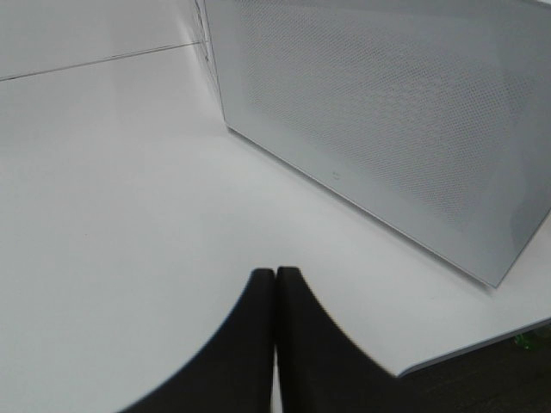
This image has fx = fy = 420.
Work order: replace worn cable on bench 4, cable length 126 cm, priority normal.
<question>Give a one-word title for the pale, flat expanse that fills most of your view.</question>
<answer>Surface</answer>
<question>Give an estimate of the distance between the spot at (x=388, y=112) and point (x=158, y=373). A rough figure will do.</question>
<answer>approx. 0.28 metres</answer>
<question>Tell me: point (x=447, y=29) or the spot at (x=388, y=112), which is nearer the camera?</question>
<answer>point (x=447, y=29)</answer>
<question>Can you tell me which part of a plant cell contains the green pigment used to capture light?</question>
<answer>The chloroplast.</answer>
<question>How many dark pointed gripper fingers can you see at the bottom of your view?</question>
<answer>Two.</answer>
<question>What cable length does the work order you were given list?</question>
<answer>The work order lists a cable length of 126 cm.</answer>
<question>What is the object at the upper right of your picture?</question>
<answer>It is a grey panel with a fine dotted or mesh-like pattern and a smooth border.</answer>
